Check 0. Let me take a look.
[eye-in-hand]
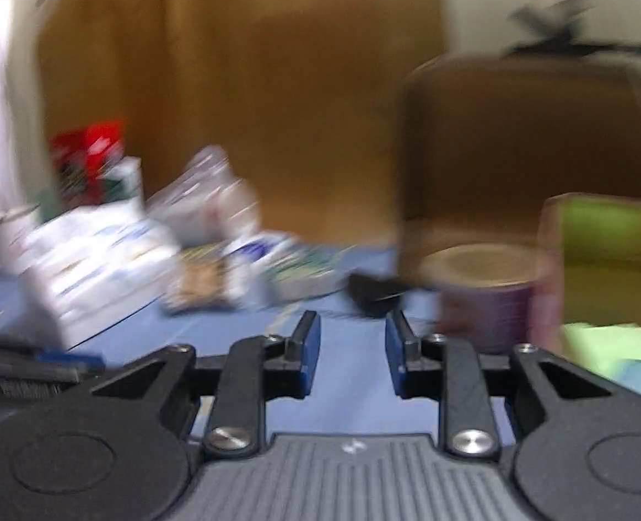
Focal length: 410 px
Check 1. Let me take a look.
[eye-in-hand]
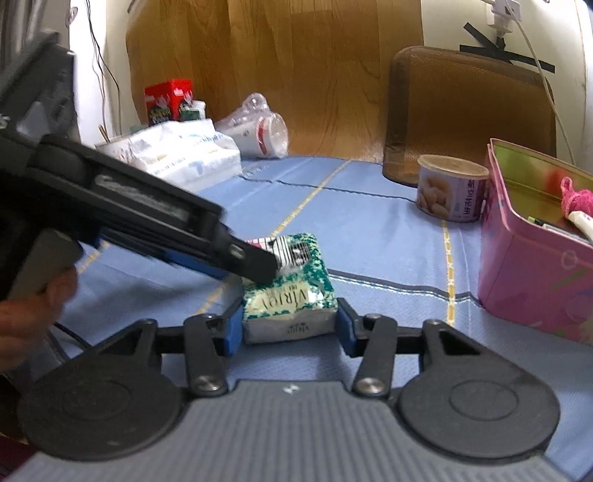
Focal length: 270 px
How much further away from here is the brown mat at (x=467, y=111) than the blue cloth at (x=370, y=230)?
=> My estimate is 5 inches.
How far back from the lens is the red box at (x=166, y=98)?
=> Roughly 20 inches.
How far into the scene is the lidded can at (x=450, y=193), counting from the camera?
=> Roughly 10 inches.
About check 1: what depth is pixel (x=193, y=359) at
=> It's 3 inches away.
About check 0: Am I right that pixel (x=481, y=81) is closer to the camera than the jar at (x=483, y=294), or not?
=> No.
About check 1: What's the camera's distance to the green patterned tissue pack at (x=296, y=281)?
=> 6 inches from the camera.
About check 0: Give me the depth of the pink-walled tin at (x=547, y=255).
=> That's 10 inches.
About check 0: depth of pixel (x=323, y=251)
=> Depth: 20 inches.
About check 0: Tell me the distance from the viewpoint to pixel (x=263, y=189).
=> Close to 23 inches.
